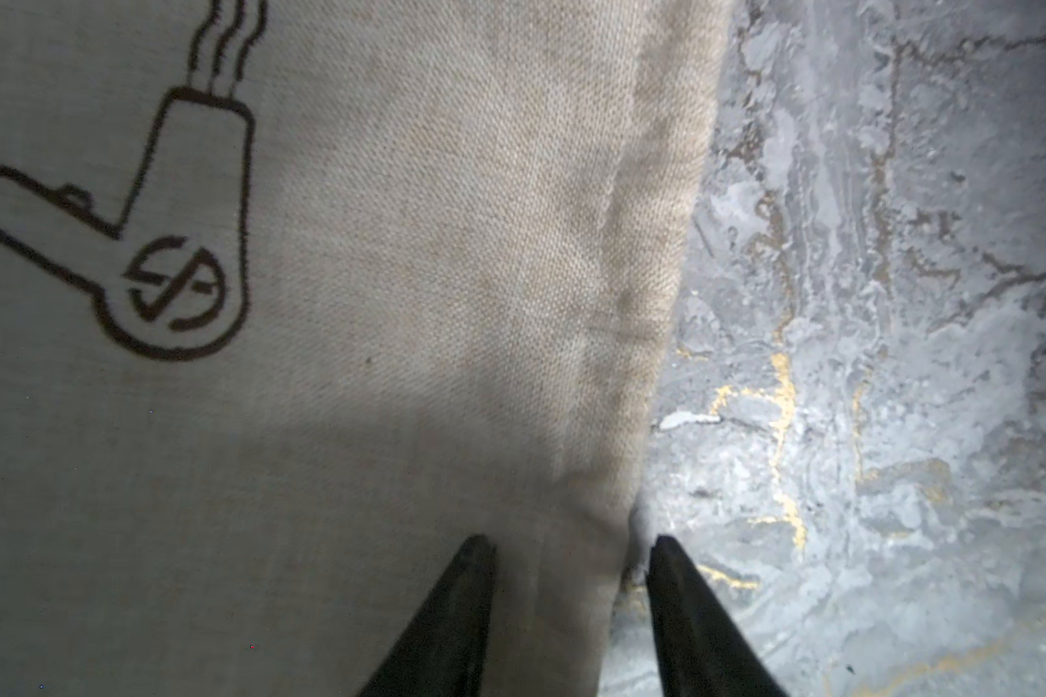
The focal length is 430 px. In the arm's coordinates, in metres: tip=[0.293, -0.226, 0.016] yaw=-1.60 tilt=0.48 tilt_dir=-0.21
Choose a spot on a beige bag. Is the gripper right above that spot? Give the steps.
Beige bag: at (368, 290)
Where the gripper would land: (575, 565)
Gap right in the picture: about -0.045 m
Gap up in the picture: about 0.057 m
Picture right, in the arm's axes = (cos(yaw), sin(yaw)) = (cos(-1.60), sin(-1.60)) = (-0.029, -1.000)
Picture up, in the arm's axes = (-sin(yaw), cos(yaw)) = (1.000, -0.029)
Move = gap right * picture right + gap up * picture up = -0.045 * (-0.029, -1.000) + 0.057 * (1.000, -0.029) = (0.058, 0.043) m
Goal = tip + move = (0.293, -0.226) + (0.058, 0.043) = (0.351, -0.183) m
Distance to move = sqrt(0.058^2 + 0.043^2) = 0.072 m
Lined up (within 0.02 m)? 0.072 >= 0.02, so no
